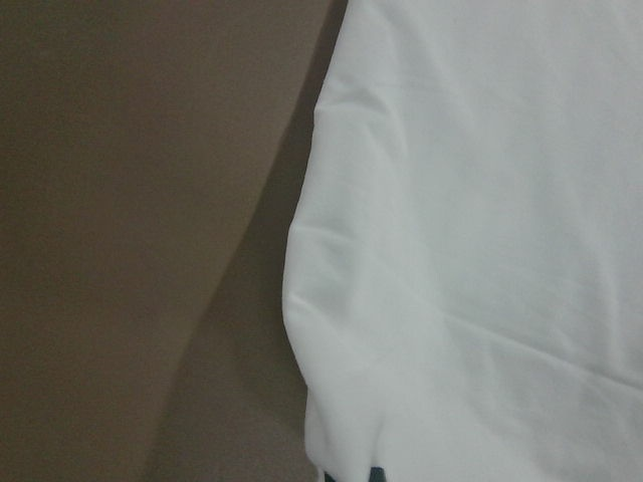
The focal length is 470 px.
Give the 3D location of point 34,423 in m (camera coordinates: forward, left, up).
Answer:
(0.195, 0.120, -0.075)

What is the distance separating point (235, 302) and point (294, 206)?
0.053 meters

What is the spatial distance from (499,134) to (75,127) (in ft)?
0.672

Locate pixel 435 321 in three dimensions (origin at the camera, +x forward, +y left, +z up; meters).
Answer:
(0.238, -0.058, -0.040)

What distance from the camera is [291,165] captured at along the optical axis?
0.221m

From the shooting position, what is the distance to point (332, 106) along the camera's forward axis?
0.225m

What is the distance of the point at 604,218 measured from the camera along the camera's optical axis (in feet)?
0.860

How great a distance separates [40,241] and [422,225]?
0.174 meters

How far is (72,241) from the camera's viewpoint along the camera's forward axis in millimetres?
199

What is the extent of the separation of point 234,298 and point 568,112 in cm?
20.6

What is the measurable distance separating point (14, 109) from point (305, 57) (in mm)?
128

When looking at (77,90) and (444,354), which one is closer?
(77,90)

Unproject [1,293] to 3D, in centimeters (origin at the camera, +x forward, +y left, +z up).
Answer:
(19.3, 13.3, -2.1)

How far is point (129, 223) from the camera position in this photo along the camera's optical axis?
20.5cm

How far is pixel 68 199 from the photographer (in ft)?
0.653

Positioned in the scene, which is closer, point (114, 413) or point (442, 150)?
point (114, 413)

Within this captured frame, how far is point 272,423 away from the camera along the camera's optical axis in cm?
21.8

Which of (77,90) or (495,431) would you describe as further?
(495,431)

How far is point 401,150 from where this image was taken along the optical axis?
23.3cm

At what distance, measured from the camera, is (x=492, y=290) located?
24.5 centimetres

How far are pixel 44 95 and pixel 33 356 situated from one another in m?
0.110
